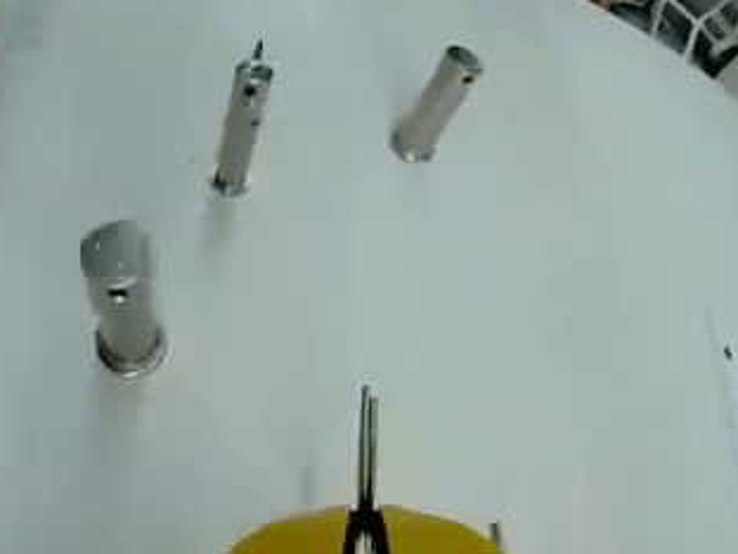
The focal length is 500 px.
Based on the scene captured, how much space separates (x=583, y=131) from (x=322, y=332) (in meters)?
0.27

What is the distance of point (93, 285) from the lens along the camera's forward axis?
4.38 inches

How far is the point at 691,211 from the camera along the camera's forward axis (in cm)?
37.1

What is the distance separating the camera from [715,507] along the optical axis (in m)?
0.23

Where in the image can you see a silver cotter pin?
(367,451)

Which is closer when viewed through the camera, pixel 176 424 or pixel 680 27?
pixel 176 424

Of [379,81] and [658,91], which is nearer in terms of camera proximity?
[379,81]

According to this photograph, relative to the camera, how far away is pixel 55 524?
5.01 inches

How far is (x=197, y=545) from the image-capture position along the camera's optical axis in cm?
14.3

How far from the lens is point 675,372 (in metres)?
0.27

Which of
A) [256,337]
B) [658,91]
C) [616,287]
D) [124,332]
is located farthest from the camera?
[658,91]

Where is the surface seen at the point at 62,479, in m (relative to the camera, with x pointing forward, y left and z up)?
(0.135, 0.102, -0.068)

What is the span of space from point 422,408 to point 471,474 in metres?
0.04

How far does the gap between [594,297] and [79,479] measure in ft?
0.88

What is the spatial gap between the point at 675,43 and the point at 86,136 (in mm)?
2546

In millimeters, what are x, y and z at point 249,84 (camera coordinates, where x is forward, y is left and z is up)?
(160, 40, 67)

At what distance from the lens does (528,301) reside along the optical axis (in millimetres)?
245

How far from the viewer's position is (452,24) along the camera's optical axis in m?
0.36
